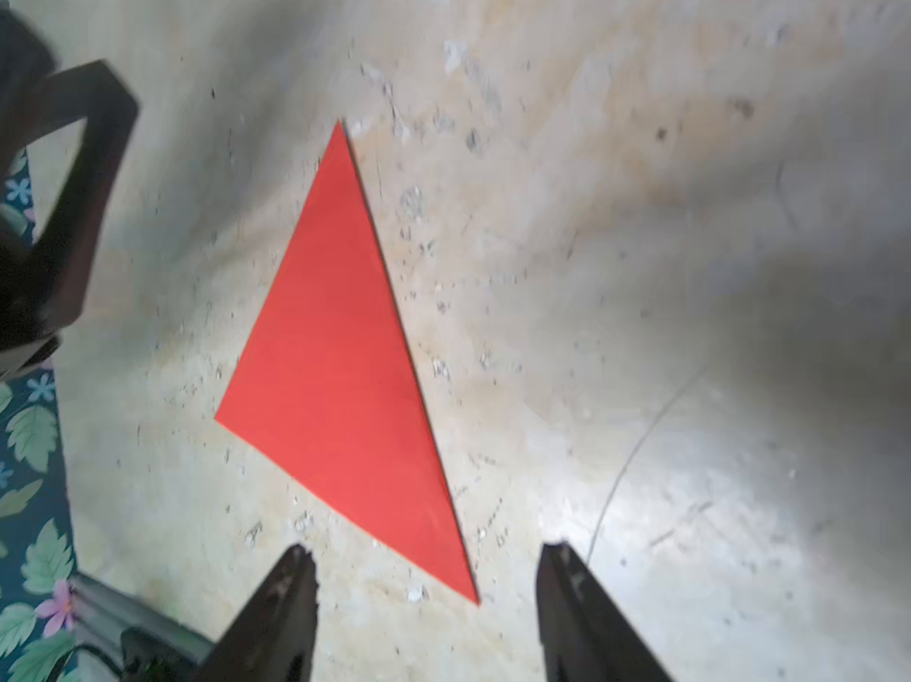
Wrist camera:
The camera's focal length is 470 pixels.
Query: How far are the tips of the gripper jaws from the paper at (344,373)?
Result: ~140 mm
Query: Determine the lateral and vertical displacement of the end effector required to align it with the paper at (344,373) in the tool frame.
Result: left: 35 mm, down: 44 mm
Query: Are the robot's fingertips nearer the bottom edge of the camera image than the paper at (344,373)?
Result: yes
